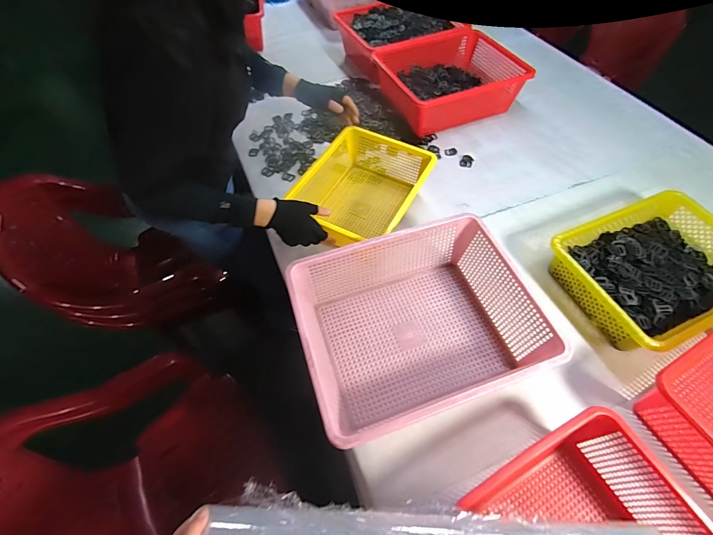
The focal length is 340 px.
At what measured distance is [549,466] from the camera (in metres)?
0.528

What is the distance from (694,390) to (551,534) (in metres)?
0.494

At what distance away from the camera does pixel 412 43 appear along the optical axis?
1.034m

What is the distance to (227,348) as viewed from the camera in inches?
51.99

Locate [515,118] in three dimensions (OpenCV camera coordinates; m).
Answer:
(0.469, -0.439, 0.992)

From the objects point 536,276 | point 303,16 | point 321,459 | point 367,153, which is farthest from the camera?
point 303,16

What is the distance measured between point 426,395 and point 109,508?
759 millimetres

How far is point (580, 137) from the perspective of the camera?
947 mm

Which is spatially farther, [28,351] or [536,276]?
[28,351]

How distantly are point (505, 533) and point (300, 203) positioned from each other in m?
0.553

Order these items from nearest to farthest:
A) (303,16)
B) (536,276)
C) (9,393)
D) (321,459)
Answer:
(536,276)
(321,459)
(303,16)
(9,393)

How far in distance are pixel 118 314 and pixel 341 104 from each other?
69.6 centimetres

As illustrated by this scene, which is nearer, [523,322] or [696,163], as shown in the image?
[523,322]

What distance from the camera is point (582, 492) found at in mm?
512

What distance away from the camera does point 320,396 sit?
0.466 metres

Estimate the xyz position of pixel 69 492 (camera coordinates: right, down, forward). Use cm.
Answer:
(-60.4, 47.3, 70.9)

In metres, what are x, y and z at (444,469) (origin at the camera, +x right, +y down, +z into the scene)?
(0.139, 0.320, 0.535)

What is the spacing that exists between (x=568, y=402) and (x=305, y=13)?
5.157 feet

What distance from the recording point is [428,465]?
1.764 feet

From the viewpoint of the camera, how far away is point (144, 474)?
0.802 metres

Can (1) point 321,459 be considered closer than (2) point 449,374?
No

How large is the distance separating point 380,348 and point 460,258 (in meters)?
0.253

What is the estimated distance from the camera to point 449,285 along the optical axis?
69.9 cm
